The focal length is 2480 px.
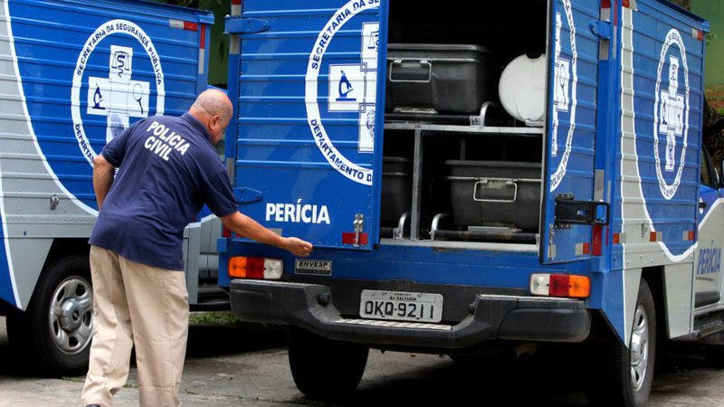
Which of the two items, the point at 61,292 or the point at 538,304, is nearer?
the point at 538,304

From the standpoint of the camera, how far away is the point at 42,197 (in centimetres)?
1772

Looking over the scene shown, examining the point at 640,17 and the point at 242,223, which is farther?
the point at 640,17

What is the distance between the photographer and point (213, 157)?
1242 centimetres

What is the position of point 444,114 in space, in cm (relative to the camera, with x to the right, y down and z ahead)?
(53, -57, 1592)

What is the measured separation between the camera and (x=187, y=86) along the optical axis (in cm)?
1987

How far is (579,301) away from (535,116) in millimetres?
1605

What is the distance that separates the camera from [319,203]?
48.9 ft

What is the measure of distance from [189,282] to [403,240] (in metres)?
4.90

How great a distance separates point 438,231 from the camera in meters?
15.7

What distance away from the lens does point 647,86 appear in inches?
645

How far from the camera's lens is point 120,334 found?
1259 cm

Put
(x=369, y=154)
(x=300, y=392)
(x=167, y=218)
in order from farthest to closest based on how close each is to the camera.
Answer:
1. (x=300, y=392)
2. (x=369, y=154)
3. (x=167, y=218)

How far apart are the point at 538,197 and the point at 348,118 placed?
132 centimetres

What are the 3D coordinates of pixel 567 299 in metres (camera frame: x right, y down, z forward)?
(1.18, 0.55, 14.18)

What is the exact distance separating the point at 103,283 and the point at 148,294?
0.39 m

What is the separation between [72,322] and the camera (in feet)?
59.2

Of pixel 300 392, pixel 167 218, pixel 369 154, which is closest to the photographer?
pixel 167 218

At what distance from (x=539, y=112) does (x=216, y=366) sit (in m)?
5.32

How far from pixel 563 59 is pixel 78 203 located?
5.35 m

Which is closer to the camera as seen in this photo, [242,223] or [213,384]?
[242,223]

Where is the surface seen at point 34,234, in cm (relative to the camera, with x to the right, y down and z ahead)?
(-231, 22, 1747)

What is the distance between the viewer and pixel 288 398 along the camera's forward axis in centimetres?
1694
